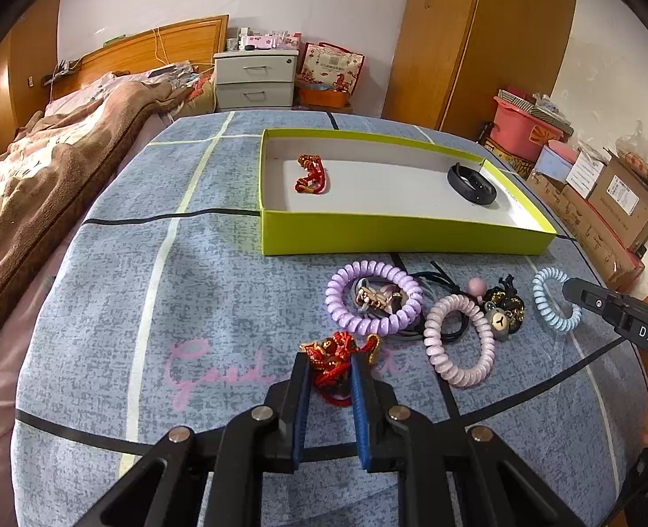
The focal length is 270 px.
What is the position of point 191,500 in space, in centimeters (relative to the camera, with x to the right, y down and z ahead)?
(-3.6, 6.0, 4.5)

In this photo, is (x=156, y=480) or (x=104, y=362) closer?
(x=156, y=480)

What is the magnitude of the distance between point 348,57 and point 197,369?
171.5 centimetres

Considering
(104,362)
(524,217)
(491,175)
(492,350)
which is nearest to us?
(104,362)

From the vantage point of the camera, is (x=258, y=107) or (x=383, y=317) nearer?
(x=383, y=317)

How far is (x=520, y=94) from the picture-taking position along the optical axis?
2.434 feet

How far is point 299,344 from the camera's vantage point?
132mm

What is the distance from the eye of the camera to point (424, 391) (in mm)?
117

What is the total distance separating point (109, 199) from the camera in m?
0.194

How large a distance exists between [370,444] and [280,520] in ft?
0.190

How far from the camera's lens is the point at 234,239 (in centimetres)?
17.4

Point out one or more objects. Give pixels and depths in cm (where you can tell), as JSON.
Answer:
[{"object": "shallow lime-green cardboard tray", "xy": [400, 239], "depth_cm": 17.5}, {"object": "blue-grey checked bed cover", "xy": [227, 294], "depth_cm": 14.7}, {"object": "matching red cord bracelet", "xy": [311, 175]}]

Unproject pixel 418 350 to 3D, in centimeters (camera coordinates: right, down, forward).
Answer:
(5.1, 4.6, 13.4)

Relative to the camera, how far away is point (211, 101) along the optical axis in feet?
3.501

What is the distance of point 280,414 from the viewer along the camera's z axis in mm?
74

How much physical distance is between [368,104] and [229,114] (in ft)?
5.185

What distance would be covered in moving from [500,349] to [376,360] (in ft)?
0.284

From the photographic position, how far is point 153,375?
0.345ft
